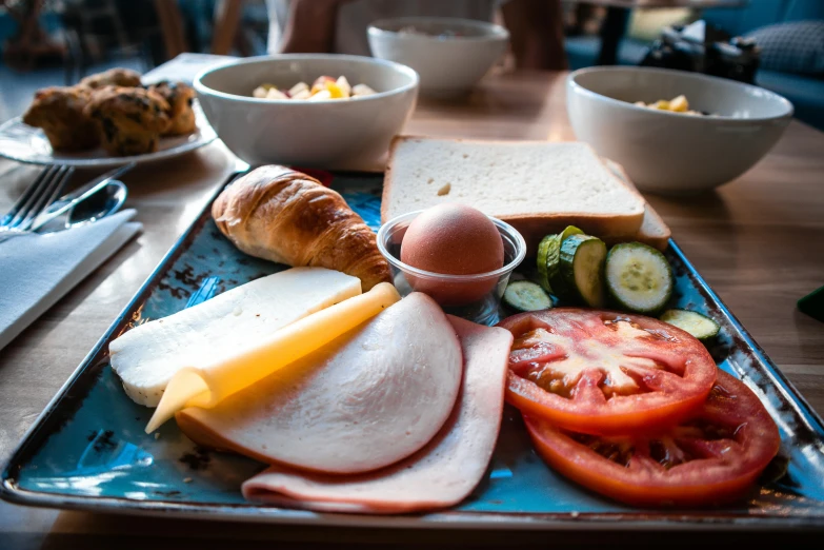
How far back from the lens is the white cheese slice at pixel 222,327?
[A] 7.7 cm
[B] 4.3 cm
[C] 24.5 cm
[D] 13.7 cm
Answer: [C] 24.5 cm
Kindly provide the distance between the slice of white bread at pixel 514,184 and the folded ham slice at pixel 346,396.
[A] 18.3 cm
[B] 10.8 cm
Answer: [A] 18.3 cm
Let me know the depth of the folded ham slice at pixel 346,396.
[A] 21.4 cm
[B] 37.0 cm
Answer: [A] 21.4 cm
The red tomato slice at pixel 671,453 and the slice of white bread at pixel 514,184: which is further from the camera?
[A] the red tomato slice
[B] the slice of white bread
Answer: [B] the slice of white bread
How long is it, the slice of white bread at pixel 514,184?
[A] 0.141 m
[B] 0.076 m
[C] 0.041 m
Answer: [A] 0.141 m
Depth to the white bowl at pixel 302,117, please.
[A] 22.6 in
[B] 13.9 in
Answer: [B] 13.9 in
